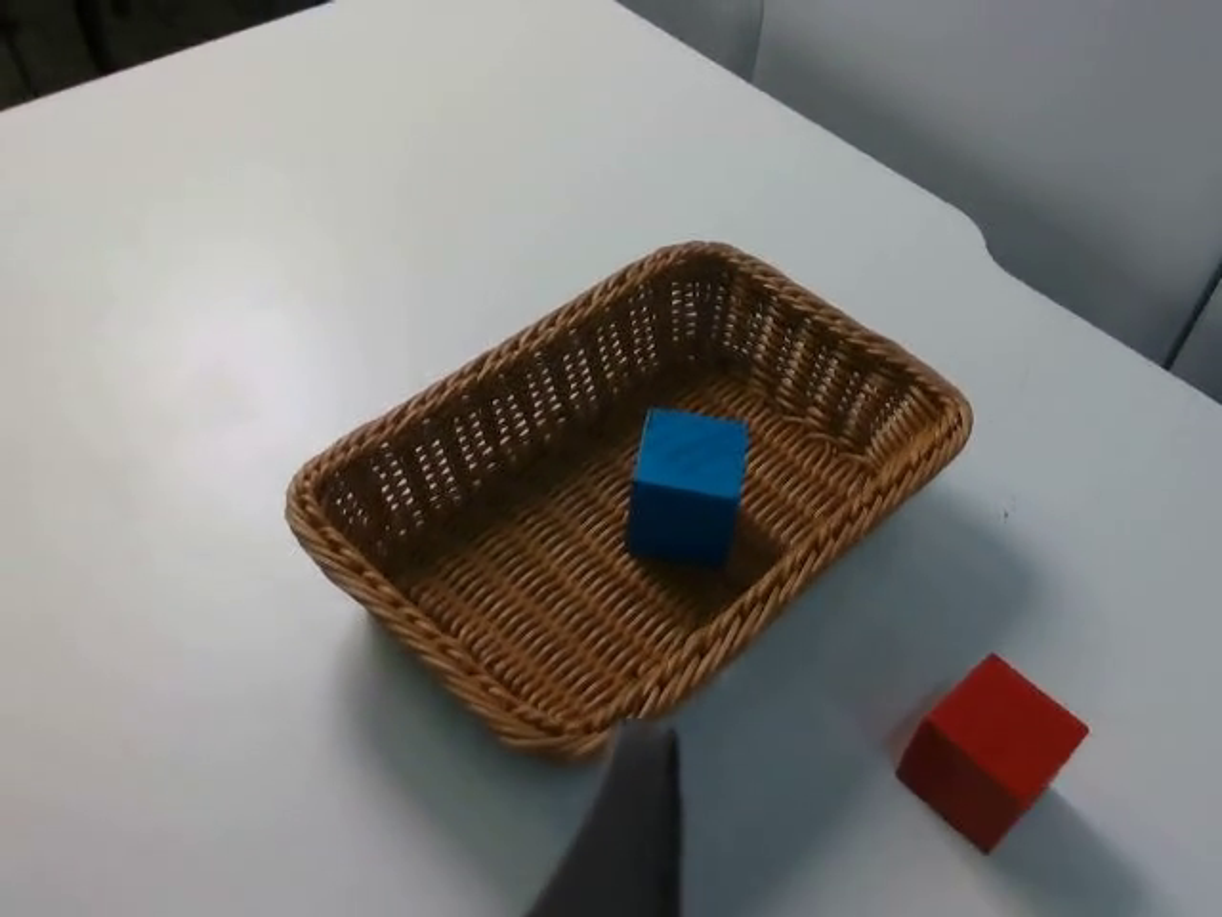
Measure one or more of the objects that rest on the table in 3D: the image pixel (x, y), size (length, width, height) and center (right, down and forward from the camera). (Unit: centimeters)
red cube: [988, 751]; [5.1, 4.9, 5.1]; [15.6, 12.6, 48.7] cm

